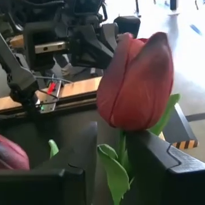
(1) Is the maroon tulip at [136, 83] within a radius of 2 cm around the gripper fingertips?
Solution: no
